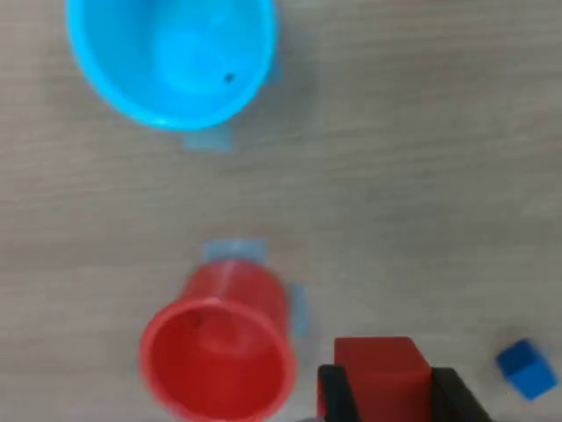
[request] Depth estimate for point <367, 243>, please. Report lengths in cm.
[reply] Its depth is about 36.4 centimeters.
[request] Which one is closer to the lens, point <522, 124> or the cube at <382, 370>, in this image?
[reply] The closer one is the cube at <382, 370>.
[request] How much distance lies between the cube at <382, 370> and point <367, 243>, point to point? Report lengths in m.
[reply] Around 0.216 meters, point to point.
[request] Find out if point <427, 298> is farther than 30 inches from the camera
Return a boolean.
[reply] false
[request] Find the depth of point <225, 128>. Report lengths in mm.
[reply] It's about 344 millimeters away.
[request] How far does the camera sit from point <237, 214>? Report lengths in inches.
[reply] That's 14.4 inches.
